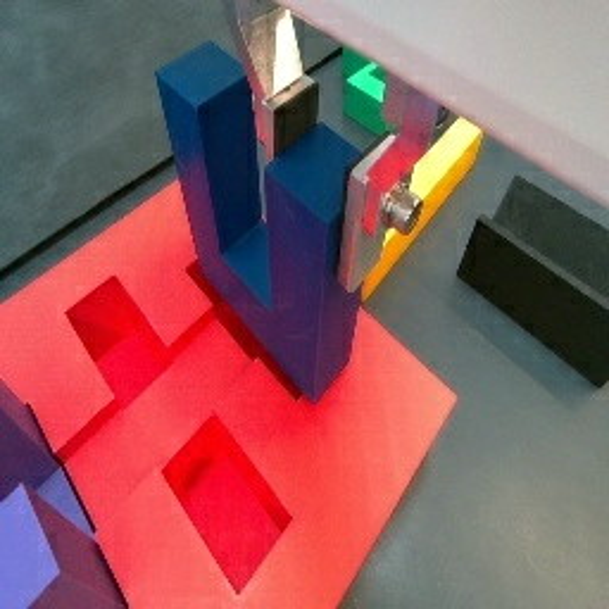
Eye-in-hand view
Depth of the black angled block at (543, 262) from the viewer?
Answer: 26.1 cm
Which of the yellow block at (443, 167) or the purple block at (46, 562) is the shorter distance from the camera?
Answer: the purple block
